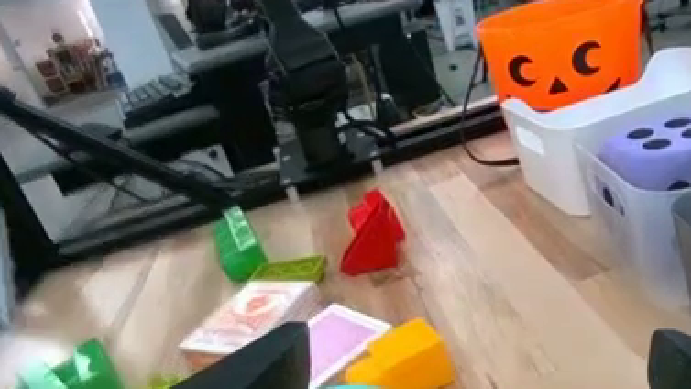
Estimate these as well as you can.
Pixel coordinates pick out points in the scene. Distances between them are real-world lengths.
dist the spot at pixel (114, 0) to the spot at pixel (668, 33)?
392.5 centimetres
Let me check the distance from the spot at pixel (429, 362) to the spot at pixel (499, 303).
9.1 centimetres
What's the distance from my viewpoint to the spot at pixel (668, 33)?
409.1 centimetres
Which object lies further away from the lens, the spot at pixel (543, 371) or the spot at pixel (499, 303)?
The spot at pixel (499, 303)
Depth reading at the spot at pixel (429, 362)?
33.3 centimetres
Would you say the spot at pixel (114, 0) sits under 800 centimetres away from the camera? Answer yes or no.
Yes
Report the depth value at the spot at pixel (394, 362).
33.1 centimetres
